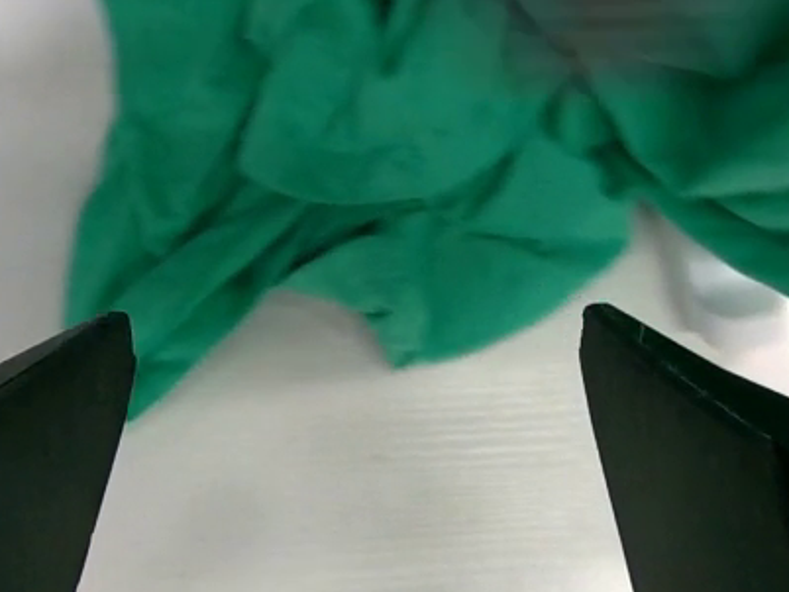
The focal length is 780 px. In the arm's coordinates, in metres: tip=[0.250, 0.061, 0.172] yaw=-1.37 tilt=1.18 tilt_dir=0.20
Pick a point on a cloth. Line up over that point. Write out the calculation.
Cloth: at (350, 122)
Where the gripper would land: (372, 398)
Gap right in the picture ~ -0.007 m
Gap up in the picture ~ 0.098 m
Picture right, in the arm's axes = (cos(yaw), sin(yaw)) = (cos(-1.37), sin(-1.37)) = (0.199, -0.980)
Picture up, in the arm's axes = (-sin(yaw), cos(yaw)) = (0.980, 0.199)
Move = gap right * picture right + gap up * picture up = -0.007 * (0.199, -0.980) + 0.098 * (0.980, 0.199) = (0.095, 0.026) m
Goal = tip + move = (0.250, 0.061) + (0.095, 0.026) = (0.345, 0.087) m
Distance to move = sqrt(0.095**2 + 0.026**2) = 0.098 m
Lined up before moving (within 0.02 m)? 0.098 >= 0.02, so no
